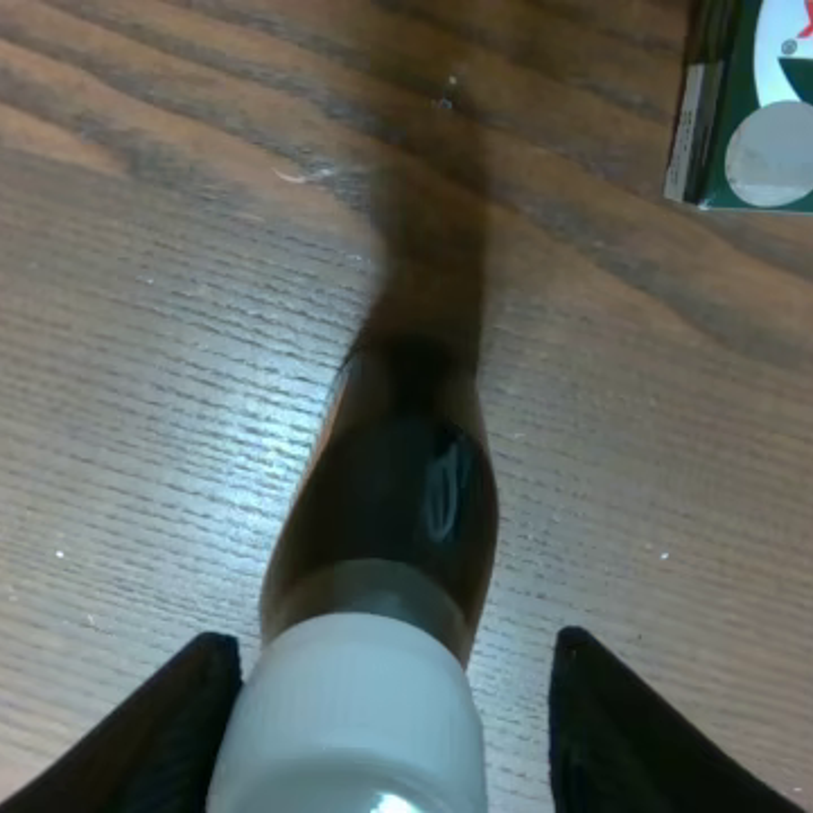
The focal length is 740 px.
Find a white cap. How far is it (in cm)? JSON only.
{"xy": [353, 735], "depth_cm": 7.2}
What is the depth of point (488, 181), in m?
0.158
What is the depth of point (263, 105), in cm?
15.5
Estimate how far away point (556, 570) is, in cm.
19.0
